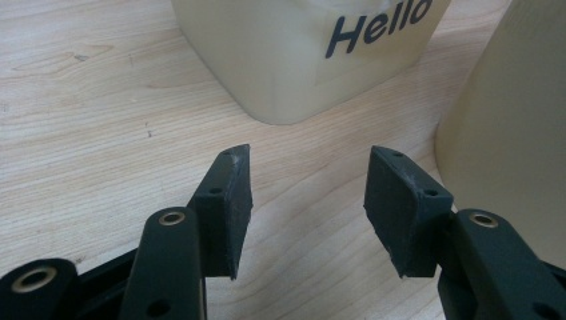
<question>Could you figure out which of the cream tub at (301, 54) and pixel (50, 166) is farther away?</question>
<answer>Pixel (50, 166).</answer>
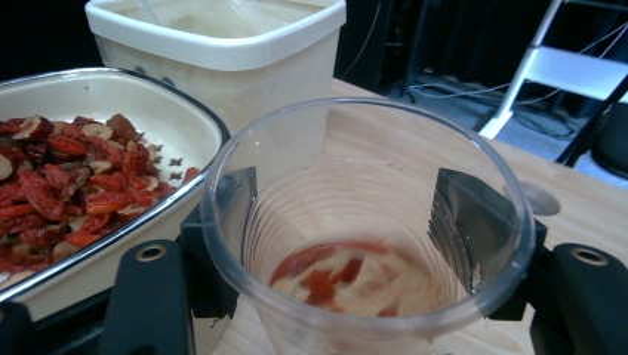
<question>Could you figure out which of pixel (203, 130) and pixel (116, 250) is farther away?</question>
<answer>Pixel (203, 130).</answer>
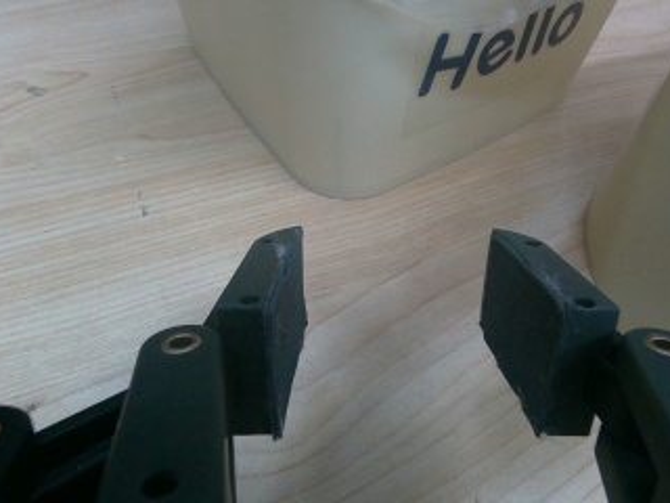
<question>Could you figure out which of pixel (47, 28) and the cream tub at (382, 72) is farther away?</question>
<answer>Pixel (47, 28).</answer>
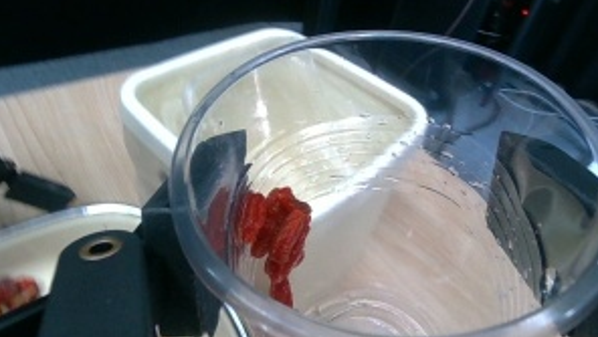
<question>Could you figure out which of pixel (596, 120) and pixel (510, 180) is farther away?</question>
<answer>Pixel (596, 120).</answer>
